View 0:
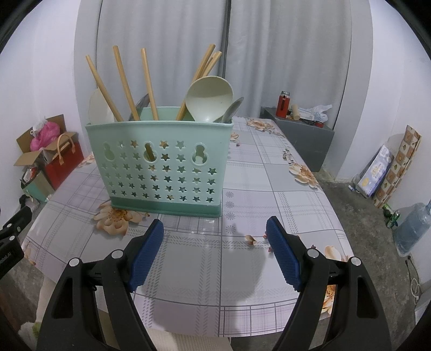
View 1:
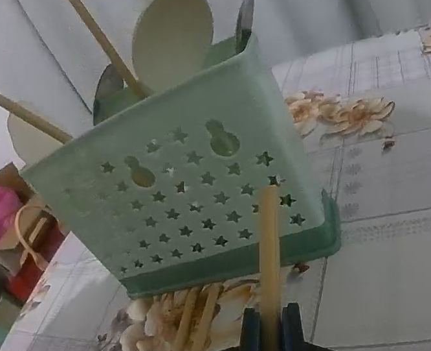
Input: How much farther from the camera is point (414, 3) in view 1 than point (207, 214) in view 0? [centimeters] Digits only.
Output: 59.1
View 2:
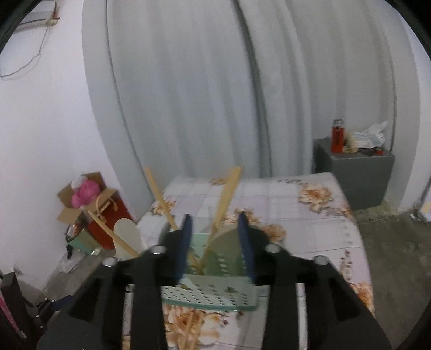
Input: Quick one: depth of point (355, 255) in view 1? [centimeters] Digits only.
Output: 24.2
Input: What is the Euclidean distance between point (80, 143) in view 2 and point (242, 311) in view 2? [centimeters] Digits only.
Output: 144.9
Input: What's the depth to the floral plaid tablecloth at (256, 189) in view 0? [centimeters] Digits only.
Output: 30.8
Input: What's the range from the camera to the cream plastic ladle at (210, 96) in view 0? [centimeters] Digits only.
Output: 18.2
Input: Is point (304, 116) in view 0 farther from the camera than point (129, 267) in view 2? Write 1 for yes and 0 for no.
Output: 1
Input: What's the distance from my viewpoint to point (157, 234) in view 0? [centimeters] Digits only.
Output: 10.0
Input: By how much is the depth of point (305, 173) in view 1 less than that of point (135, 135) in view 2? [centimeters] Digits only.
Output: 92.8
